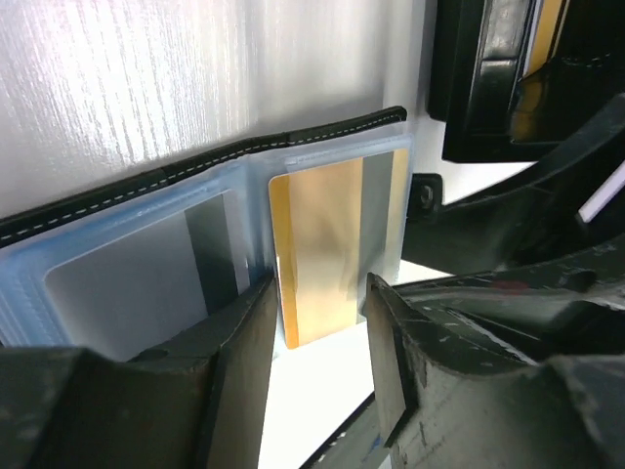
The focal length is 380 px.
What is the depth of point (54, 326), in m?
0.088
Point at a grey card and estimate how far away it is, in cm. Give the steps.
Location: (128, 283)
Opposite edges: (63, 327), (232, 250)
Size in pixels = sqrt((232 - 63)^2 + (327 - 250)^2) = 186 px
True size: about 4.9 cm
Distance = focal length * true size / size in pixels = 380 * 4.9 / 186 = 10.0 cm
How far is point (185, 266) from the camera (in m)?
0.110
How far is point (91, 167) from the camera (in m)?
0.090
